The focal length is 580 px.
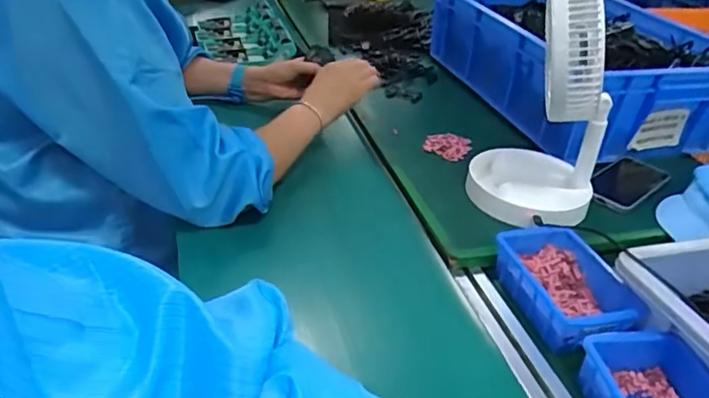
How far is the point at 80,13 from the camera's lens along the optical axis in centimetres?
57.5

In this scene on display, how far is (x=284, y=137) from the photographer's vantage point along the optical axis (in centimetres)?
82.8

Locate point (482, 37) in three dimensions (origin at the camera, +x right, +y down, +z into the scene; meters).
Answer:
(0.215, -0.273, 0.974)

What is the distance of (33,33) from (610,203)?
0.723 m

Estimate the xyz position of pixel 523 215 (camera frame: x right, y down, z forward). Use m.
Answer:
(0.203, 0.019, 0.704)

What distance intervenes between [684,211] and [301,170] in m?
0.515

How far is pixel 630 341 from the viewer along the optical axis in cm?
55.9

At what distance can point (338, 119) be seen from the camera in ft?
2.970

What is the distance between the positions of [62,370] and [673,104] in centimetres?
83.6

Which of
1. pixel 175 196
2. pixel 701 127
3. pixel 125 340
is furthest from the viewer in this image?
pixel 701 127

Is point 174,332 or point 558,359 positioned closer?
point 174,332

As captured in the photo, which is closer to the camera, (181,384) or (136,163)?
(181,384)

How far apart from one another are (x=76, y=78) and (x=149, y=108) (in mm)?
88

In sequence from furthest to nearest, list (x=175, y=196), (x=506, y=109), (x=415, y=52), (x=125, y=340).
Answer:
(x=415, y=52), (x=506, y=109), (x=175, y=196), (x=125, y=340)

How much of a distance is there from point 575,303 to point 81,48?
1.942ft

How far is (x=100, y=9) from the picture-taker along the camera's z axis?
0.579 m

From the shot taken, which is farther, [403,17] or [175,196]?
[403,17]

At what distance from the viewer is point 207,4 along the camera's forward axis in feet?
4.541

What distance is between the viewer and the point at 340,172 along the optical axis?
86.8 centimetres

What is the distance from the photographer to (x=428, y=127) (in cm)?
93.2

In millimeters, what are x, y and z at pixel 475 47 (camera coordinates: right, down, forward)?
(209, -262, 1000)

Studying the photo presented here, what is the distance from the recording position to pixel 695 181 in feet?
2.516

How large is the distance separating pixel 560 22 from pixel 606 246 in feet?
0.964
